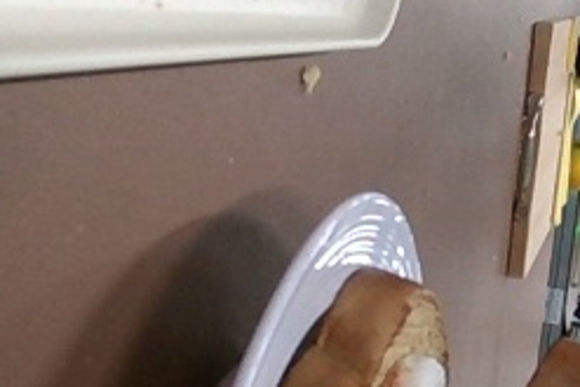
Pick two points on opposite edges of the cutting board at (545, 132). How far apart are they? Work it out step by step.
Actual size ~ 24.1 cm
Edges: (530, 269), (559, 20)
Size in pixels = sqrt((559 - 530)**2 + (269 - 20)**2) = 251 px
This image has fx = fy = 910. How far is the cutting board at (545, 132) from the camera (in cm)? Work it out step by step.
Depth = focal length * actual size / size in pixels = 910 * 24.1 / 251 = 87.4 cm
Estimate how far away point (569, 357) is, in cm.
25.9
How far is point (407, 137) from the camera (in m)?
0.413
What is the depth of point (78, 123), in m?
0.170
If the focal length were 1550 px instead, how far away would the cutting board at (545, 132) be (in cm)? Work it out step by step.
Depth = focal length * actual size / size in pixels = 1550 * 24.1 / 251 = 148.8 cm
